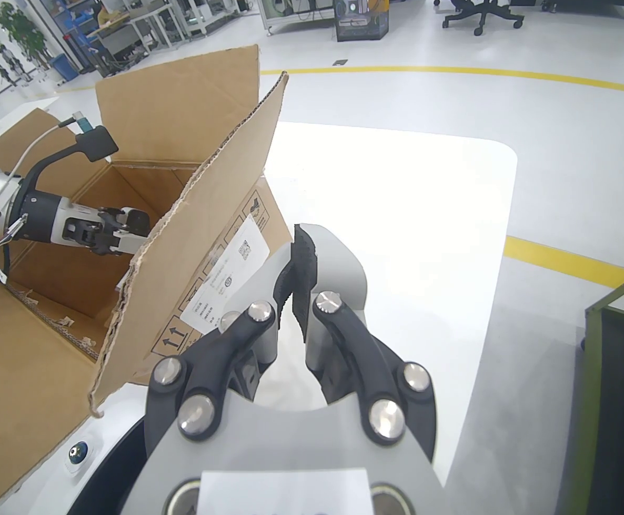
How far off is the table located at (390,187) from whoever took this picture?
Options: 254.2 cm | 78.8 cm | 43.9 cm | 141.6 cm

43.9 cm

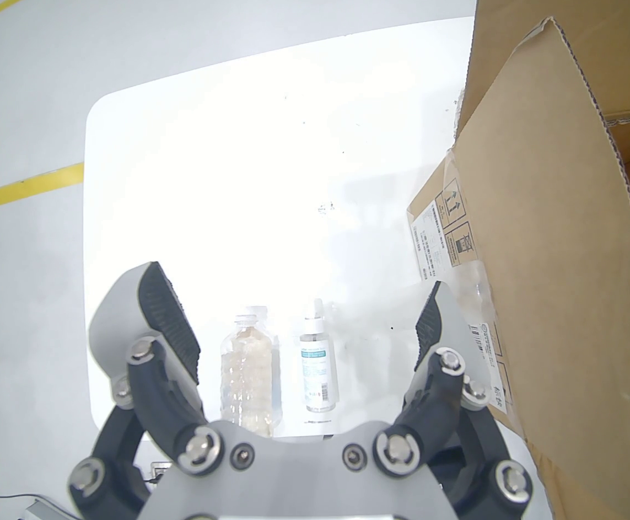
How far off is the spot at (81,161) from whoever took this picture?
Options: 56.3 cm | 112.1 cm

112.1 cm

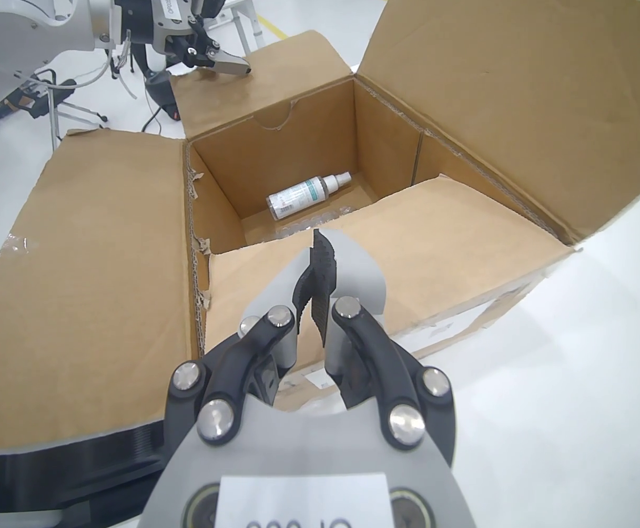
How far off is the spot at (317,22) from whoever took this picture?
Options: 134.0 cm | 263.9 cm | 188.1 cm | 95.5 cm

263.9 cm

